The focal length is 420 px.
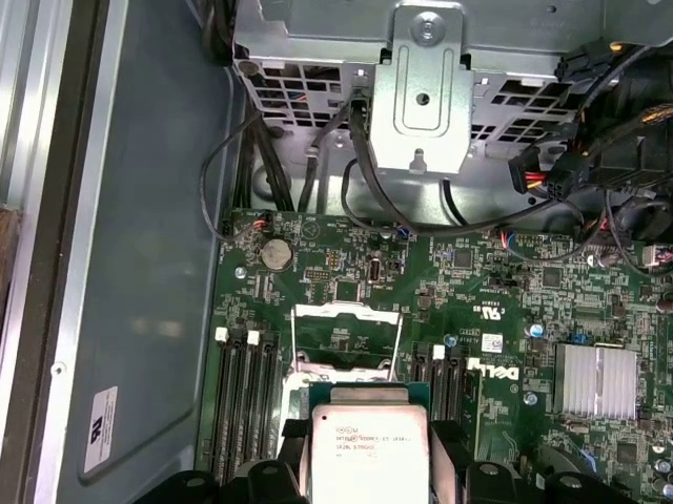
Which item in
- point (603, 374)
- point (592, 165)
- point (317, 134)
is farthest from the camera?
point (317, 134)

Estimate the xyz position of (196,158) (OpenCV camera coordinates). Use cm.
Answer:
(-7.9, -5.6, 23.4)

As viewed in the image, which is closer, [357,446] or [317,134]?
[357,446]

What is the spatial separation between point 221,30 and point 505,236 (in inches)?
7.86

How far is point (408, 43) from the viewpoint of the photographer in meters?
0.20

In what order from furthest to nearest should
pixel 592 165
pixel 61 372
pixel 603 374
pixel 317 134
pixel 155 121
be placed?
pixel 317 134
pixel 603 374
pixel 592 165
pixel 155 121
pixel 61 372

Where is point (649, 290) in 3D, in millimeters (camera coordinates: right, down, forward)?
(201, 21, 265)

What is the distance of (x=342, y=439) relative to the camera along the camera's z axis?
14.5 centimetres

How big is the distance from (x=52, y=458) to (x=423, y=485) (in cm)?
11.9

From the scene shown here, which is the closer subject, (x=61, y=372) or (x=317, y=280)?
(x=61, y=372)

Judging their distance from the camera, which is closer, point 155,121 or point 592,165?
point 155,121

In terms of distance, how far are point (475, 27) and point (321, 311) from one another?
0.594 ft

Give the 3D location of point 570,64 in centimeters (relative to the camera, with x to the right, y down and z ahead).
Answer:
(10.7, -8.9, 18.9)

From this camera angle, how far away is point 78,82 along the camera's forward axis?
13.7cm

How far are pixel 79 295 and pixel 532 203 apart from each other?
27.7cm

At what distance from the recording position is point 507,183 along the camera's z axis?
11.47 inches

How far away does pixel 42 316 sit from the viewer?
0.426 feet

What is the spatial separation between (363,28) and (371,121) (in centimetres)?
4.8

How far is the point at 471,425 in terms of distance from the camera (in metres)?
0.26

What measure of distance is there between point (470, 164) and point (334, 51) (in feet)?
0.44

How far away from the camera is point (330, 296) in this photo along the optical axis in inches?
10.87

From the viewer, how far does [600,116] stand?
0.20 meters

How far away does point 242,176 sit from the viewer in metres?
0.30
